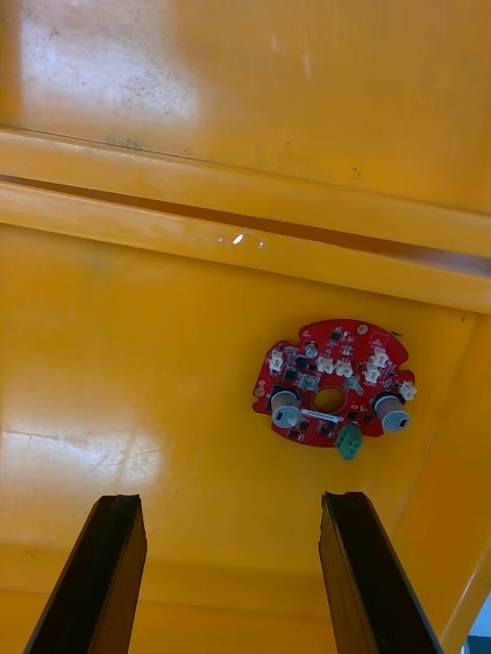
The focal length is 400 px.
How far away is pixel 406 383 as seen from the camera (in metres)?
0.234

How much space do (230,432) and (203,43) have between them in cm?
21.4

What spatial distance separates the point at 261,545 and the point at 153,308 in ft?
0.619

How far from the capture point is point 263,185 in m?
0.155

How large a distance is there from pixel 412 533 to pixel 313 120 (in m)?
0.270

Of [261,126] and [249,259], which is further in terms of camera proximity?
[261,126]

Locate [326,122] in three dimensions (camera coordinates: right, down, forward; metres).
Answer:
(0.046, -0.099, 0.203)

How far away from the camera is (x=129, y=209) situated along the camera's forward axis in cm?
15.1

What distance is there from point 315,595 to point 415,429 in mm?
155

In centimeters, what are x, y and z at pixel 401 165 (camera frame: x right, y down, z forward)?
(8.7, -8.0, 21.0)

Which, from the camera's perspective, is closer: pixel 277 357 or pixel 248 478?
pixel 277 357

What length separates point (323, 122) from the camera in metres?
0.203

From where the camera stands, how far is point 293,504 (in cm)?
27.5

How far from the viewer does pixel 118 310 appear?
0.228 metres

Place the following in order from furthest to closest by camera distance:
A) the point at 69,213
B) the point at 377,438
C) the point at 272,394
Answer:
the point at 377,438, the point at 272,394, the point at 69,213

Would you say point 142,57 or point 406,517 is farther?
point 406,517

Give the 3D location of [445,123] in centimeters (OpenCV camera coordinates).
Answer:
(10.8, -10.0, 20.5)

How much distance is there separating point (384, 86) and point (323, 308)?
4.62 inches

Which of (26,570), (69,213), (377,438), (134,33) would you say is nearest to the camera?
(69,213)

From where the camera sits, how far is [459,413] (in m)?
0.245

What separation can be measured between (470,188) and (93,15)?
0.207 m

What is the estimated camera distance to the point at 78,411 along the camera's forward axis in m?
0.247

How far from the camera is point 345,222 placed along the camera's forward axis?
0.163 meters
